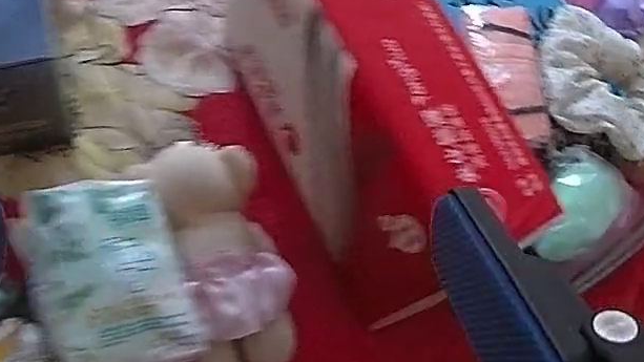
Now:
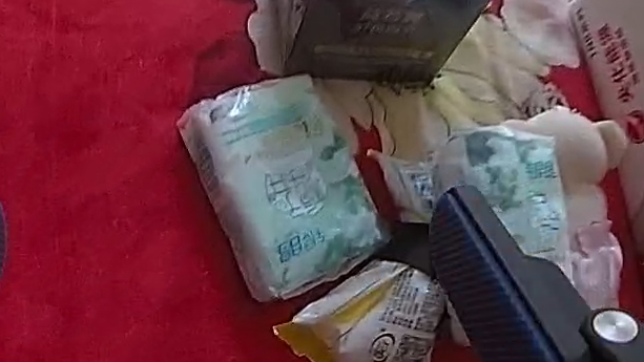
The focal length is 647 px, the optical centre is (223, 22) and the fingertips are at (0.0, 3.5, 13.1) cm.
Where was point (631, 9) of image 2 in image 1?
[255, 24]
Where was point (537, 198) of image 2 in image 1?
[121, 244]
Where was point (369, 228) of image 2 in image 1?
out of view
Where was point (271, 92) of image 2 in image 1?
out of view
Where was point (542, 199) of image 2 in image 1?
[130, 244]
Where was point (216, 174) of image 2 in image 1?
out of view
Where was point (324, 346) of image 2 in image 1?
out of view
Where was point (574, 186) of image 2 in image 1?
[194, 219]
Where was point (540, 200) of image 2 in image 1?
[126, 245]
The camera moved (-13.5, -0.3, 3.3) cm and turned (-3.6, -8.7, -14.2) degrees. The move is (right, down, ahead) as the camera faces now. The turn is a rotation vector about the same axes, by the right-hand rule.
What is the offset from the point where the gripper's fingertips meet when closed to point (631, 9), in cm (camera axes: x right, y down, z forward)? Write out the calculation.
In image 1: (255, 24)
Lens distortion: too large to triangulate
Depth by eye: about 27.0 cm
Right of the camera: about 19.9 cm
Down from the camera: about -0.6 cm
Offset = (right, down, depth) - fingertips = (19.9, -0.6, 27.0) - (0.0, 3.5, 13.1) = (19.9, -4.1, 13.9) cm
Between the fingers? no
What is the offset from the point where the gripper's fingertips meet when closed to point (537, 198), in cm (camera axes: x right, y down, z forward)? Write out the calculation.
In image 1: (121, 244)
Lens distortion: too large to triangulate
Depth by eye: about 21.2 cm
Right of the camera: about 11.6 cm
Down from the camera: about 6.5 cm
Offset = (right, down, depth) - fingertips = (11.6, 6.5, 21.2) - (0.0, 3.5, 13.1) = (11.6, 3.0, 8.1) cm
Between the fingers? no
